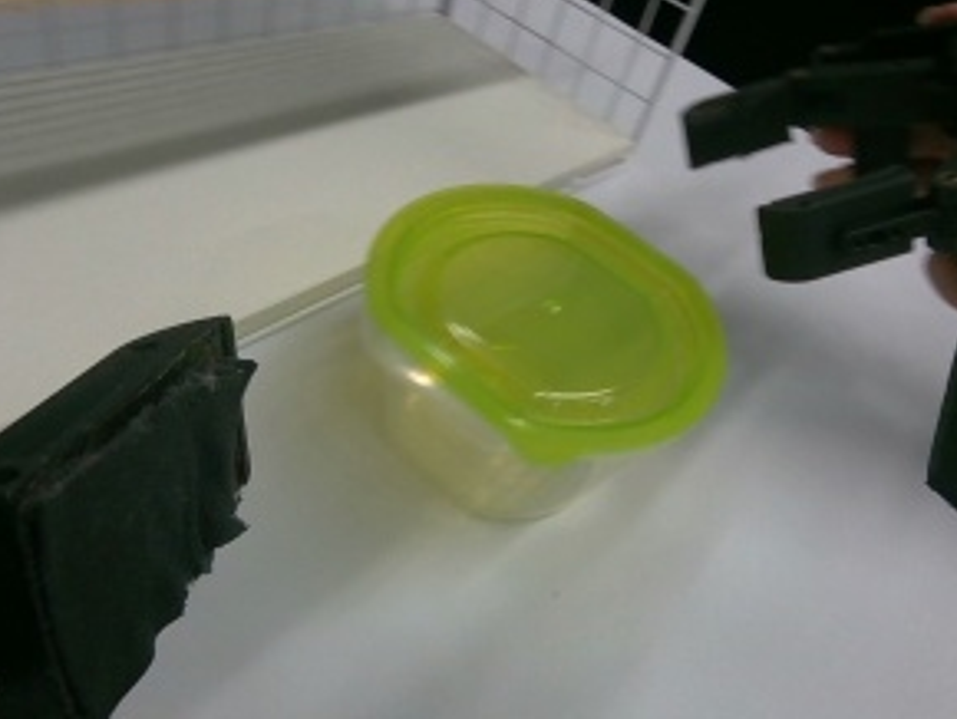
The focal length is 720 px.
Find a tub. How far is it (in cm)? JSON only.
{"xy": [539, 338], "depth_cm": 19.8}
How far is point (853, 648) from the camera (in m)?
0.224
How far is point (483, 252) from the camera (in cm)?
21.6
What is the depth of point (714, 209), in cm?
40.2
